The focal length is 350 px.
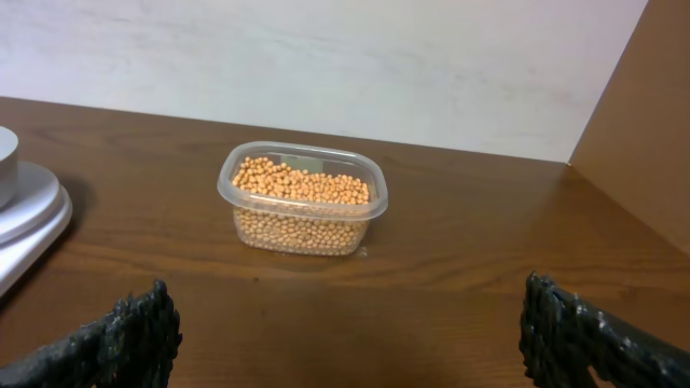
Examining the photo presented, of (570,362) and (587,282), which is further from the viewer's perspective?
(587,282)

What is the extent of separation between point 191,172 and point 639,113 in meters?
0.69

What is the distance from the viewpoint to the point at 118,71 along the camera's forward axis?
53.3 centimetres

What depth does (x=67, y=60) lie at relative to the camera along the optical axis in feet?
1.70

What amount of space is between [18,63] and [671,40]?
38.34 inches

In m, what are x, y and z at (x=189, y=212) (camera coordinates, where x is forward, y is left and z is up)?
(0.381, 0.166, -0.023)

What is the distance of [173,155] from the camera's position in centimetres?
47.7

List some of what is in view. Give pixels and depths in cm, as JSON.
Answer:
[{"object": "tub", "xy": [302, 233], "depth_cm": 32.4}, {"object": "brown panel", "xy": [647, 119], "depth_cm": 54.7}, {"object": "beans", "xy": [302, 189], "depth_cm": 35.7}]

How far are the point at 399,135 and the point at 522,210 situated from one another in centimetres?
24.0

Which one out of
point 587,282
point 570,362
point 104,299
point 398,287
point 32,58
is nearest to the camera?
point 570,362

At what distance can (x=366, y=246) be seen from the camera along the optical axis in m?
0.38

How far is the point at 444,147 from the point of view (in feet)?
2.15

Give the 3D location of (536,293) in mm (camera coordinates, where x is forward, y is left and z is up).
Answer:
(84, -47, -25)

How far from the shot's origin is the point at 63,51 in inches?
20.16

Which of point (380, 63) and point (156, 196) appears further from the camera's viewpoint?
point (380, 63)

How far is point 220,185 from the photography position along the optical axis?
30.7 centimetres

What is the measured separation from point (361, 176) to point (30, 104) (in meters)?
0.54

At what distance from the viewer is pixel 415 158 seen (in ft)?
1.97
